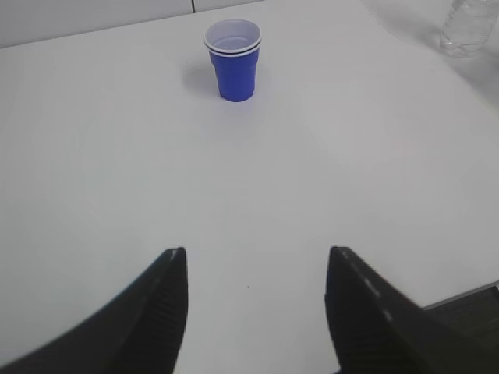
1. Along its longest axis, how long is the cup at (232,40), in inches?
4.1 inches
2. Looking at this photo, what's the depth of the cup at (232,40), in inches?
20.1 inches
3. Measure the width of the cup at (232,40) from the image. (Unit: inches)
2.2 inches
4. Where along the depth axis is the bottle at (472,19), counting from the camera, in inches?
21.0 inches
